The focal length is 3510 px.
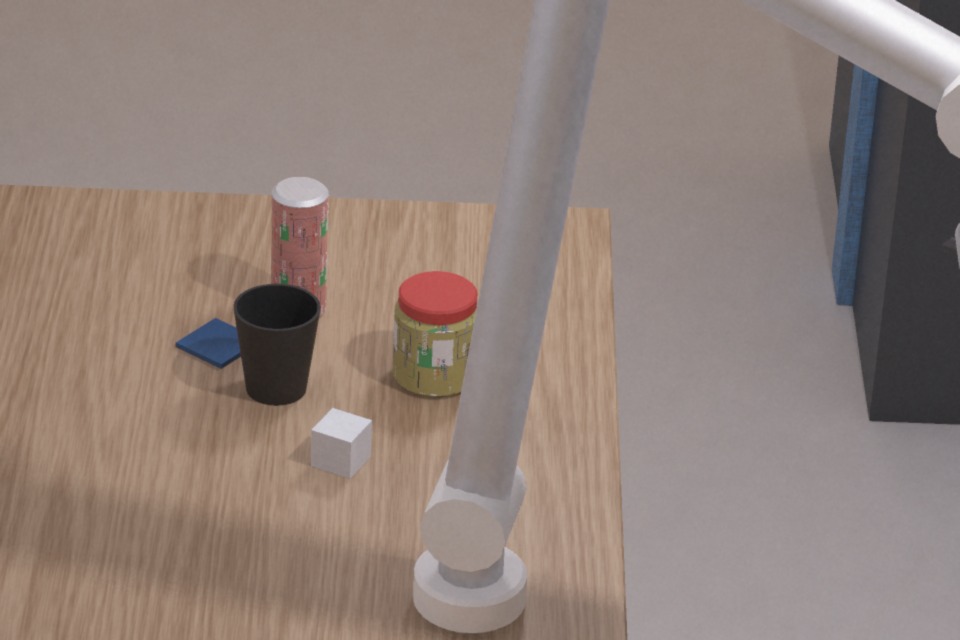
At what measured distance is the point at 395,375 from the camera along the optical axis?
324.1 cm

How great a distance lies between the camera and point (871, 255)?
4.676 m

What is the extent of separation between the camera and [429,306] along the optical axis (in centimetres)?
318.6

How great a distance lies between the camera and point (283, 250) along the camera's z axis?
328.6 cm

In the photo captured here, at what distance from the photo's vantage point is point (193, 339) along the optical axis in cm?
328.8

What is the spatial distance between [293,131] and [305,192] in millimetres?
1962

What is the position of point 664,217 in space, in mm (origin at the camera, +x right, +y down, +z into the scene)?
(266, -148, 5057)

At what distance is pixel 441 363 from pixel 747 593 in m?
1.202

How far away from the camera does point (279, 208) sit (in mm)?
3265

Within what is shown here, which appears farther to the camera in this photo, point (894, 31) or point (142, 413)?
point (142, 413)

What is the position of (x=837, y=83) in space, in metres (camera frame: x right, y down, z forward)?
(0.526, -0.348, 5.160)

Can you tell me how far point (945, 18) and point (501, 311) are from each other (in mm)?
1667

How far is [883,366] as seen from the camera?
4.587 m

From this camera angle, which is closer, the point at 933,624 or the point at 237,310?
the point at 237,310

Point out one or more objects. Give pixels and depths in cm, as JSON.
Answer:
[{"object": "jar", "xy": [433, 332], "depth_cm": 318.7}, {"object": "cup", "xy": [276, 341], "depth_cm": 316.0}]

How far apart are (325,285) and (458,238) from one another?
0.197 meters

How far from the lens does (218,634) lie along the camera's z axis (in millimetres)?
2924

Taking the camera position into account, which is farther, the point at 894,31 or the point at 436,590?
the point at 436,590
